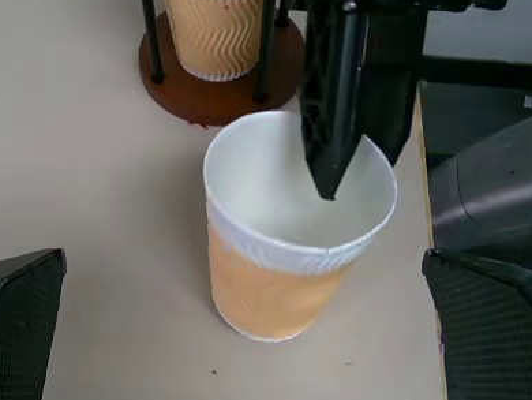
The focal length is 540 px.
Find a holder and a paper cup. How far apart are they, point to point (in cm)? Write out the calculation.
Holder: pixel (194, 100), depth ≈ 31.7 cm
Paper cup: pixel (285, 245), depth ≈ 17.3 cm
Difference in the image plane ≈ 8.5 cm
Depth difference = 31.7 − 17.3 = 14.4 cm
Total distance = √(difference in the image plane² + depth difference²) = √(8.5² + 14.4²) = 16.7 cm
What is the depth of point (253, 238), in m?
0.175
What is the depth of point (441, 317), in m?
0.099
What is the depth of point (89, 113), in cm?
32.6
